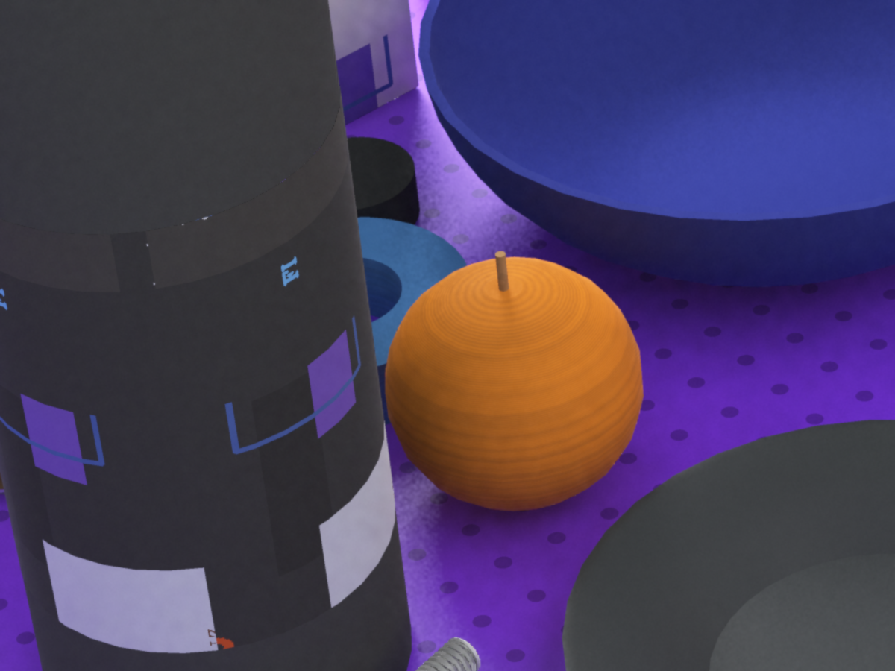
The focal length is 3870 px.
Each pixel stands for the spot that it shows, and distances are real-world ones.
Operator: how far is it the spot at pixel column 708, row 110 to the spot at pixel column 525, row 86
Robot: Roughly 5.2 cm in a straight line.
Operator: please estimate depth for the spot at pixel column 553, row 207
Robot: 98.0 cm or so.
Operator: Checking: how far is the spot at pixel column 708, row 110 from my camera right now?
Robot: That's 108.2 cm.
